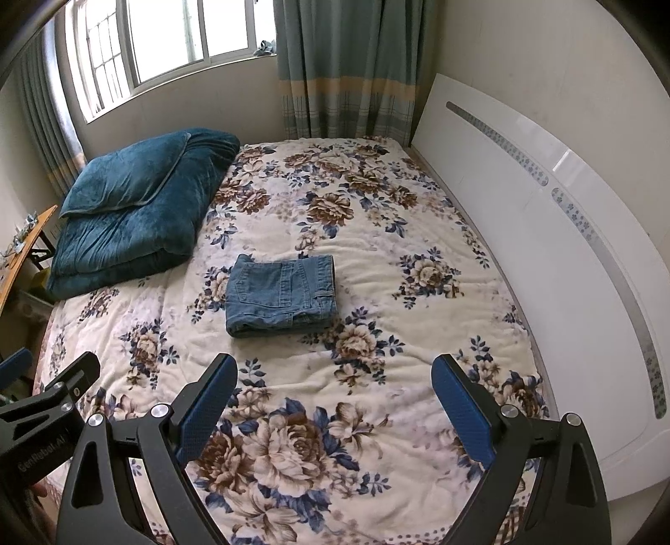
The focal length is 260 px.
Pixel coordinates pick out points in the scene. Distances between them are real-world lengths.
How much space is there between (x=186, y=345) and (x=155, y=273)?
1.025 feet

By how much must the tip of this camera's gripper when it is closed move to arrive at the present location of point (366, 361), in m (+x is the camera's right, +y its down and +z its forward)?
(0.071, 0.134, 0.405)

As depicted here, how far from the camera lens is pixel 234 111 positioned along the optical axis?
115.3 centimetres

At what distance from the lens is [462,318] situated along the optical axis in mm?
602

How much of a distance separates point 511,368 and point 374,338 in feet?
1.217

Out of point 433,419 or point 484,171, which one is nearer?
point 433,419

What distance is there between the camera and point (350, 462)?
41.1 centimetres

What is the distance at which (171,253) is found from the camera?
0.676 m

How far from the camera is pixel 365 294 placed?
0.645 m

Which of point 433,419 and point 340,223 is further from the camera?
point 340,223

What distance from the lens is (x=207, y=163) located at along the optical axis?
85.6 cm

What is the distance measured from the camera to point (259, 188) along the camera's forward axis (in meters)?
0.903

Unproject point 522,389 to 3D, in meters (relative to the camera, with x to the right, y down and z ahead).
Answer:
(0.470, 0.266, 0.470)

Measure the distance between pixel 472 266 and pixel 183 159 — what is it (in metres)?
1.087

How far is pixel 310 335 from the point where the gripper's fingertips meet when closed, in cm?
46.5

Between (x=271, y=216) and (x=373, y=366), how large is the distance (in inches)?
22.17

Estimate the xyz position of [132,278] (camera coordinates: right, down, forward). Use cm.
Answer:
(-67.7, -1.1, 68.1)

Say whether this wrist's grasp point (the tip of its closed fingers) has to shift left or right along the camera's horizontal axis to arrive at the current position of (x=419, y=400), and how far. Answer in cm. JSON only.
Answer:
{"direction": "right", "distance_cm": 18.2}

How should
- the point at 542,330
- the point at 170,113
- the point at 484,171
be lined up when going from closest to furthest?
the point at 542,330 → the point at 484,171 → the point at 170,113

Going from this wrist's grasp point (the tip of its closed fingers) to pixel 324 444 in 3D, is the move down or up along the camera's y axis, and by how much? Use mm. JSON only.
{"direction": "down", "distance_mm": 282}

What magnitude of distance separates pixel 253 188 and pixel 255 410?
0.770 meters

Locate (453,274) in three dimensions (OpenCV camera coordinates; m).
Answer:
(0.346, -0.022, 0.682)

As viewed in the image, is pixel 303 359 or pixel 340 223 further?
pixel 340 223

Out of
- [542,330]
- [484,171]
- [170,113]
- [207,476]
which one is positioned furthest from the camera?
[170,113]

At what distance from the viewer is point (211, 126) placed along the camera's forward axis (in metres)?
1.194

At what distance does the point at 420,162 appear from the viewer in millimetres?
1114

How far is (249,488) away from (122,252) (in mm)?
759
